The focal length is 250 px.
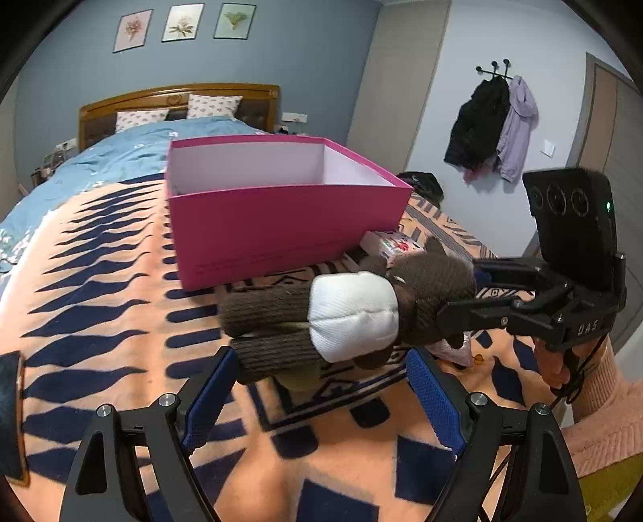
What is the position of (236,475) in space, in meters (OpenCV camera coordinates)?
(-0.057, 0.127, 0.120)

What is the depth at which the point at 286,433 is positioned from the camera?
155mm

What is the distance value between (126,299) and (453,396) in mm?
277

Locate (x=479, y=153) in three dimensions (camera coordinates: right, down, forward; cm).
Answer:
(91.0, -75.9, 108.7)

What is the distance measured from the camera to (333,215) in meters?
0.26

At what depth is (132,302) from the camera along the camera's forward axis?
0.638ft

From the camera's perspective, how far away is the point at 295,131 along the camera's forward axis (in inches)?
80.74

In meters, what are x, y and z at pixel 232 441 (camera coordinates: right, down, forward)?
(-0.063, 0.110, 0.138)

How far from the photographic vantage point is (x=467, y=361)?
218 millimetres

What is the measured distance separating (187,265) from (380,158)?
7.229 feet

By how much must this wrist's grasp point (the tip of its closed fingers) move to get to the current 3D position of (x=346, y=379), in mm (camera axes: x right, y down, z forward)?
(20, 47, 70)

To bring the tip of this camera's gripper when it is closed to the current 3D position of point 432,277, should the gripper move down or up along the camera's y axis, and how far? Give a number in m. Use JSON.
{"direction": "up", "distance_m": 0.038}

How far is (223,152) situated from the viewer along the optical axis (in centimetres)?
35.0

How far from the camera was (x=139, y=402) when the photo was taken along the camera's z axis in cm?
13.4

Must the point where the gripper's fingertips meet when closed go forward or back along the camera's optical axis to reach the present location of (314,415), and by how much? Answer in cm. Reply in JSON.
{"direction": "forward", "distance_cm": 3.9}

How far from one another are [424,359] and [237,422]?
5.37 inches

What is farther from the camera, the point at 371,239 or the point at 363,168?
the point at 363,168

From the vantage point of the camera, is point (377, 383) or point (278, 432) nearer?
point (278, 432)

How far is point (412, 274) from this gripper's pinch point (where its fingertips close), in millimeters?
66

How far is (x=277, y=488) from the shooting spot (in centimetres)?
12.0

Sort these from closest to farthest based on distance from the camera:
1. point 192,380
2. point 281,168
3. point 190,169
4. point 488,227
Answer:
point 192,380 < point 190,169 < point 281,168 < point 488,227

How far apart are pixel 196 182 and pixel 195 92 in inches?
72.39

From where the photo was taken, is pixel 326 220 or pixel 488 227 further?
pixel 488 227

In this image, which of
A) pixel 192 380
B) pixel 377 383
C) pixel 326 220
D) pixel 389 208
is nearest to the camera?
pixel 192 380

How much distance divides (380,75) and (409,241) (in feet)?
7.64

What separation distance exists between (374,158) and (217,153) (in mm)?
2060

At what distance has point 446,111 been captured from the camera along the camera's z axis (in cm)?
130.7
